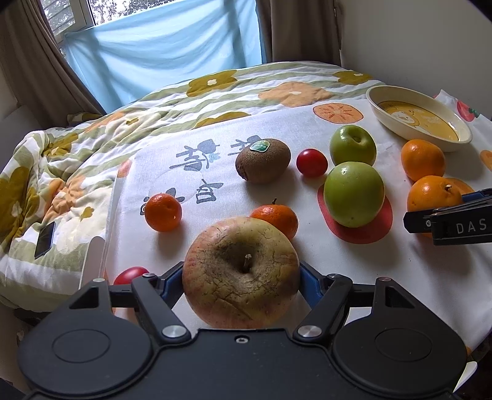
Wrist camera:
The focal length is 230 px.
Physically, between the kiwi and the cherry tomato at pixel [311, 163], the wider object is the kiwi.
The side of the image the phone must move toward to reach the cherry tomato at pixel [311, 163] is the right.
Pushing the phone to the cherry tomato at pixel [311, 163] moves it, in depth from the camera, closer
The kiwi lies, in relation to the phone, on the right side of it in the image.
